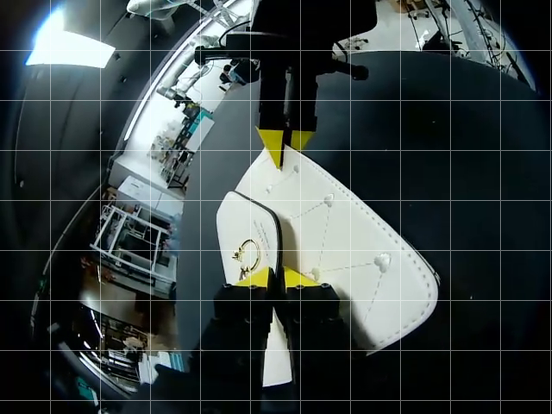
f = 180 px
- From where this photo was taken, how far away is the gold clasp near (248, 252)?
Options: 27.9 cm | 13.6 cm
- 13.6 cm
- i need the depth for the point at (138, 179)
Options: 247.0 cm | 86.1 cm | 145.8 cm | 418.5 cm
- 418.5 cm
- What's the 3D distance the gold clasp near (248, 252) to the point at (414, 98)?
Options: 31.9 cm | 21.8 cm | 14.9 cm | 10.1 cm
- 21.8 cm
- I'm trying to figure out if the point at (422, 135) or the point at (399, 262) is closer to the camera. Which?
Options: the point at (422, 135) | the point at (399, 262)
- the point at (399, 262)
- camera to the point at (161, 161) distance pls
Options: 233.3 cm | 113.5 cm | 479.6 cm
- 479.6 cm
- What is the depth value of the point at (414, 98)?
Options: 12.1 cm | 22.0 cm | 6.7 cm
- 12.1 cm
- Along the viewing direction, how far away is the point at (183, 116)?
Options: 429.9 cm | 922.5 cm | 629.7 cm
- 429.9 cm
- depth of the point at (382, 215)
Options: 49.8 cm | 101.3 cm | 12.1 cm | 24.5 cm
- 12.1 cm
